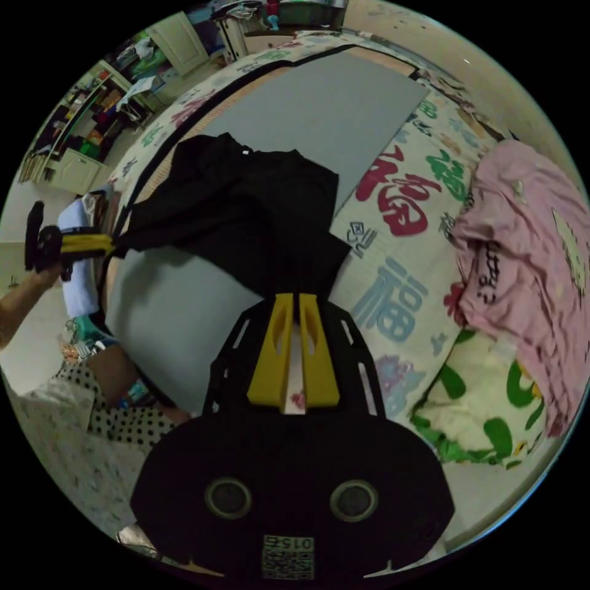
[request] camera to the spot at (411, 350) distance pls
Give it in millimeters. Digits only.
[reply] 407
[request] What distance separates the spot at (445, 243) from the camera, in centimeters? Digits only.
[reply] 37.8
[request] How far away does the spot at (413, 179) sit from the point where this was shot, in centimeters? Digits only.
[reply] 36.7
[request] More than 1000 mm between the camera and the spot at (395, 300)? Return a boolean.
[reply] False
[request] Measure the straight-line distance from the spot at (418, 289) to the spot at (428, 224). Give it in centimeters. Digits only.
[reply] 19.2
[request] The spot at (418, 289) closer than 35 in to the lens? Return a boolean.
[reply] True
